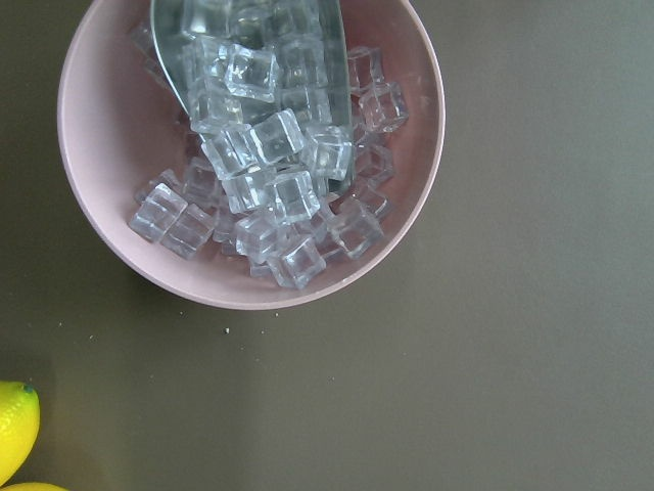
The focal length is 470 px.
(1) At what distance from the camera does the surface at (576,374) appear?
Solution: 13.5 inches
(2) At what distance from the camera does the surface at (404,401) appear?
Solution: 13.5 inches
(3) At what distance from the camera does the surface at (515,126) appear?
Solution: 13.4 inches
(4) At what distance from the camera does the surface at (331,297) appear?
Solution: 13.5 inches
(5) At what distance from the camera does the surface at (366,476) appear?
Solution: 13.6 inches
